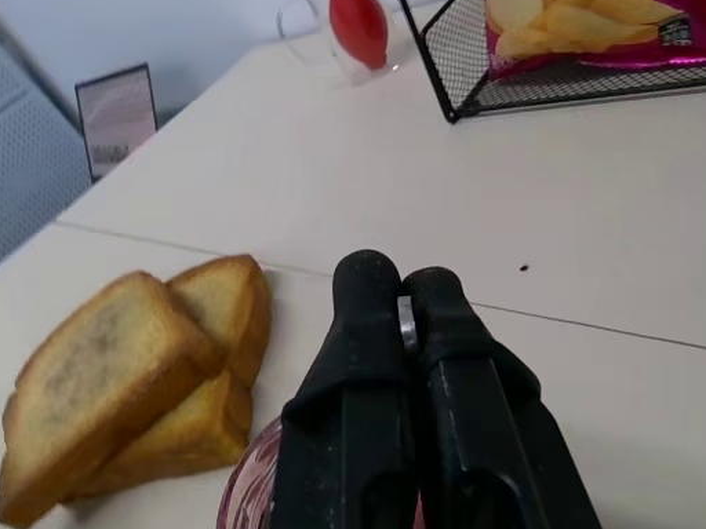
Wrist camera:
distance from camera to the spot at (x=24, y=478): 9.0 inches
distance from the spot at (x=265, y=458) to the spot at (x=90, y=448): 5.7 inches
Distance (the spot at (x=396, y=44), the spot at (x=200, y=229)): 10.1 inches
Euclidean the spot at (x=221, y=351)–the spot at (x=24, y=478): 3.8 inches
